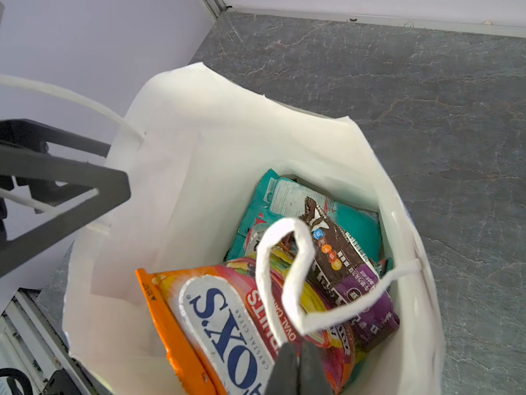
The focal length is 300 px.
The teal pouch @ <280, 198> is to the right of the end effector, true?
no
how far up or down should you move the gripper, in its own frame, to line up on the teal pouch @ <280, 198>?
down 4.8 cm
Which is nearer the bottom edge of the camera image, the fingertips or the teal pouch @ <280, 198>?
the fingertips
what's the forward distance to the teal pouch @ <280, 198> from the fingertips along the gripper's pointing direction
19.4 cm
